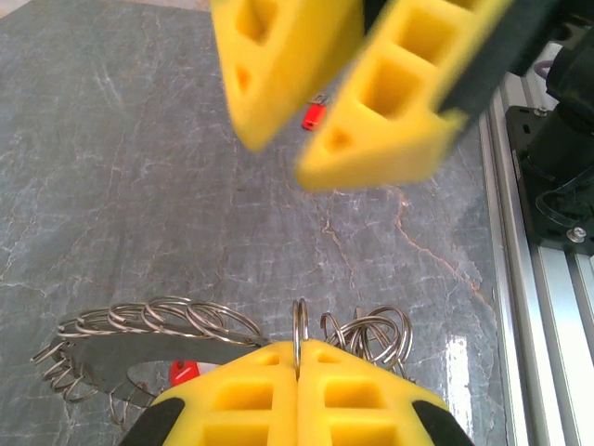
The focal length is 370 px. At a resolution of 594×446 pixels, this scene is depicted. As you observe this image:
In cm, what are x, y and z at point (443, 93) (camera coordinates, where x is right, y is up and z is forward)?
(3.0, 2.6, 7.2)

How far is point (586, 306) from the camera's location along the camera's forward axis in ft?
0.93

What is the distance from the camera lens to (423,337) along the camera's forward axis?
0.26 metres

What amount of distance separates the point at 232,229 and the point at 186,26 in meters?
0.40

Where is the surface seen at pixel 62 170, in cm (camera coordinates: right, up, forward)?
(-22.9, 5.3, 36.0)

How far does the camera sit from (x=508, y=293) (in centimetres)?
28.9

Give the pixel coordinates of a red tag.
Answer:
[183, 372]

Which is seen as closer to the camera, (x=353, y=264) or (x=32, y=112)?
(x=353, y=264)

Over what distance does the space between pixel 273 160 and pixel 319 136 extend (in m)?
0.29

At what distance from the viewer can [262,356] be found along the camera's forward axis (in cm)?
8.2

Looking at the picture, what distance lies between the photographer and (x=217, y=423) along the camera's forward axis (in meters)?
0.06

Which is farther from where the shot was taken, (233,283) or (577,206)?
(577,206)

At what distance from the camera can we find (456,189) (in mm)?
355

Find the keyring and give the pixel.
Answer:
[82,335]

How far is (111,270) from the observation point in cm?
29.3

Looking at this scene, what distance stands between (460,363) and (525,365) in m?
0.05

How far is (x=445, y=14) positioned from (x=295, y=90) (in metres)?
0.04

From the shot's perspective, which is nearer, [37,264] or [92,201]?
[37,264]

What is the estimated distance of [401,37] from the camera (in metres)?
0.08
